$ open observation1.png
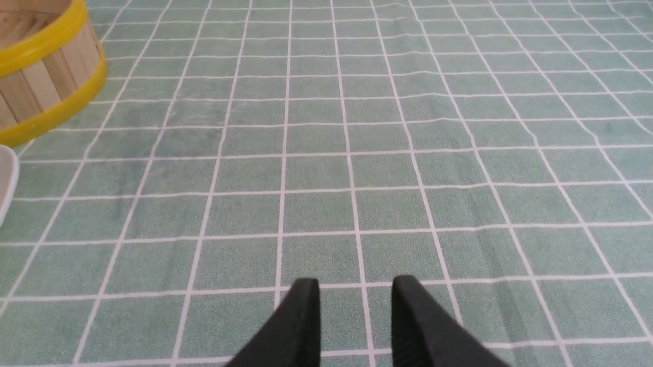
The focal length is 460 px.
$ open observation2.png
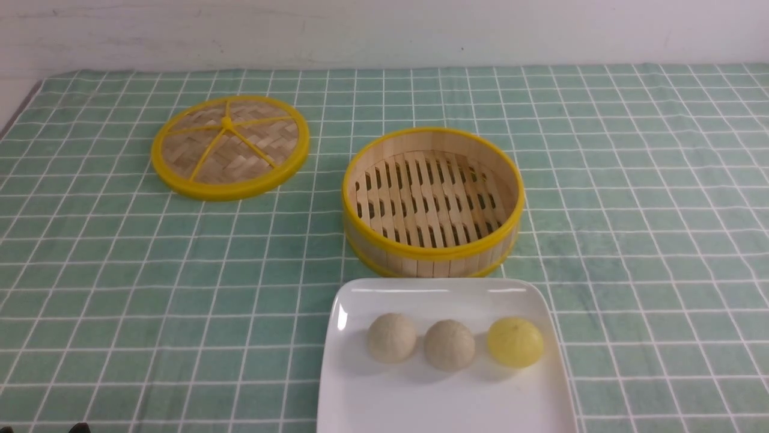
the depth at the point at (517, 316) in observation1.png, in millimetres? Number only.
247
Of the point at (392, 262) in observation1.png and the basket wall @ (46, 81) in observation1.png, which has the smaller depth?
point at (392, 262) in observation1.png
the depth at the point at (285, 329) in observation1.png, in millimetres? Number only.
88
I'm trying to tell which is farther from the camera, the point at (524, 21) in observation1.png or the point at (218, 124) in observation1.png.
point at (524, 21) in observation1.png
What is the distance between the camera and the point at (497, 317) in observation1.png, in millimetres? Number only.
246
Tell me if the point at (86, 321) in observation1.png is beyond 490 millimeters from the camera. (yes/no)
no
